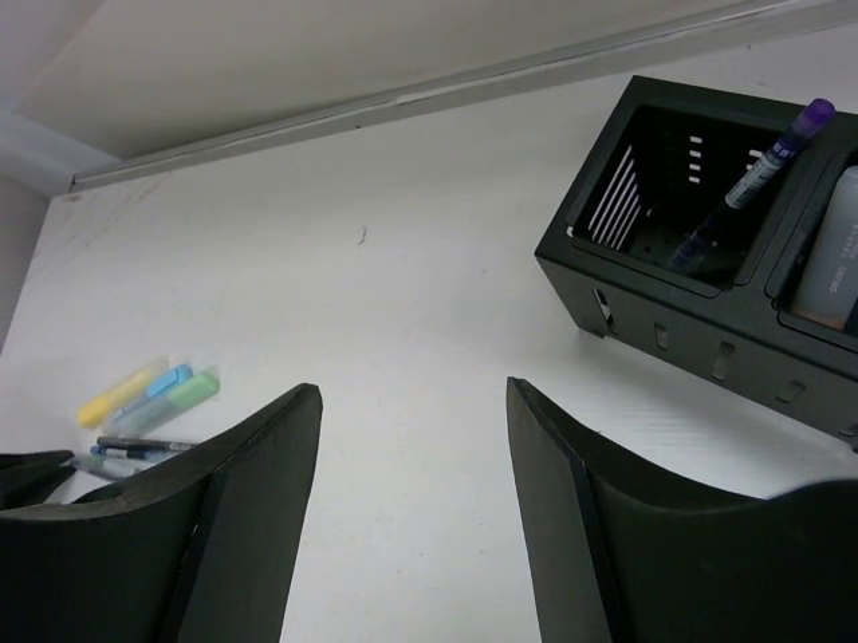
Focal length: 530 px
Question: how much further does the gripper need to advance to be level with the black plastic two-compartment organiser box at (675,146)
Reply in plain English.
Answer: 6.6 inches ahead.

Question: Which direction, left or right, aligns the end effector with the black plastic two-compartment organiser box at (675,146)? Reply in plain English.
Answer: Right.

